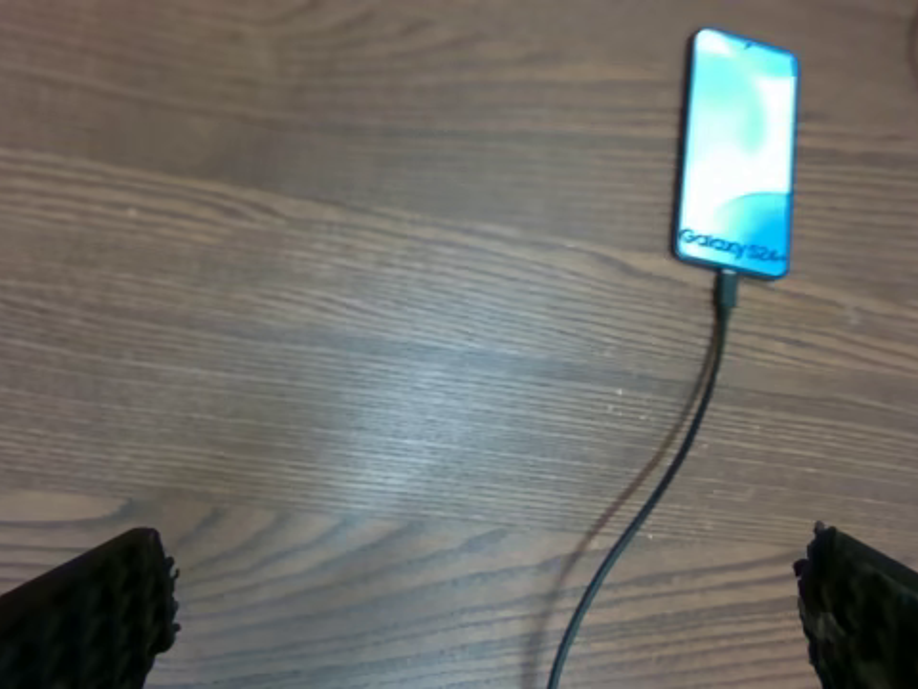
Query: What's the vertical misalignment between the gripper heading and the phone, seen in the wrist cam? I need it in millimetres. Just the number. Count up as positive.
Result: 19
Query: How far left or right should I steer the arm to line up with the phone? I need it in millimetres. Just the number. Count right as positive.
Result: 169
